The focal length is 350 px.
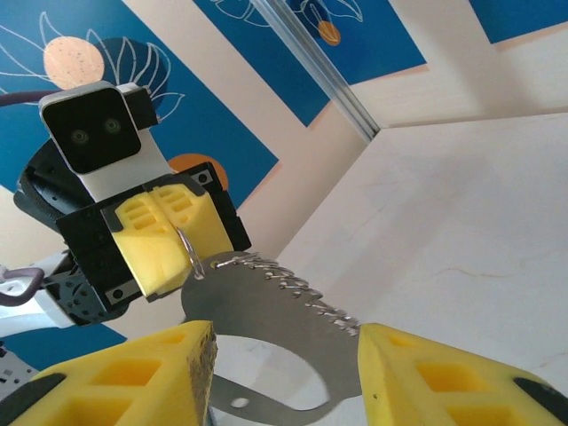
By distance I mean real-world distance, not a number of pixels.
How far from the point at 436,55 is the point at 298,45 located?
0.327m

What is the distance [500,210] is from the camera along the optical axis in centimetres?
47.2

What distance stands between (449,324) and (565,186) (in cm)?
22.4

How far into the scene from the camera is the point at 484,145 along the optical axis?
578mm

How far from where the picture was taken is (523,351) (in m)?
0.344

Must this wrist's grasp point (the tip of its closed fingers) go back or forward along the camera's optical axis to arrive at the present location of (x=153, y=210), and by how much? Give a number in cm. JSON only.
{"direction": "forward", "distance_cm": 8.1}

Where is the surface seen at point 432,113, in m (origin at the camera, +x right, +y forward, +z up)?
(0.316, 0.728, 0.210)

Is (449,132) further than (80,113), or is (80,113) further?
(449,132)

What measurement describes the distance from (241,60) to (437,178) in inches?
19.31

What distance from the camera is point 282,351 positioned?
58.8cm

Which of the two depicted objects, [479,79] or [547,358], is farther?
[479,79]

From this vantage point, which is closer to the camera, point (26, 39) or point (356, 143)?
point (26, 39)

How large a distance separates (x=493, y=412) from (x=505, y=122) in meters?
0.649

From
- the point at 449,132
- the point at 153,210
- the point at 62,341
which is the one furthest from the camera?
the point at 62,341

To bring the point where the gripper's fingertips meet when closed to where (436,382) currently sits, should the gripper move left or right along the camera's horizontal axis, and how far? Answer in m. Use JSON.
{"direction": "right", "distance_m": 0.030}

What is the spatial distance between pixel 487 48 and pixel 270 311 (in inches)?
22.40

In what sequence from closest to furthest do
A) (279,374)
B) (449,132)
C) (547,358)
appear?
(547,358)
(279,374)
(449,132)

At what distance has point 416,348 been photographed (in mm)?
74

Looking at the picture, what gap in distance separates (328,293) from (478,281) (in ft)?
0.811

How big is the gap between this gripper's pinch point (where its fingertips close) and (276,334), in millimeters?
73

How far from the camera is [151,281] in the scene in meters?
0.157

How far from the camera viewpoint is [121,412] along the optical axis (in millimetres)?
58

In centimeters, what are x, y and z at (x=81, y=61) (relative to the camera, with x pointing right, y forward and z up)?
(-38.5, 66.1, 29.0)

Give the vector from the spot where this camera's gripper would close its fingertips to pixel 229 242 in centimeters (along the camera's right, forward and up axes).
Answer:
(-2.9, 8.9, 1.8)

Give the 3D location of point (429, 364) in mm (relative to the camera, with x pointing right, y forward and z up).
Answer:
(30, 70, -31)

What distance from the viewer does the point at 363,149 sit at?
0.941 meters

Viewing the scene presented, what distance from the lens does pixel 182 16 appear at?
71.9 centimetres
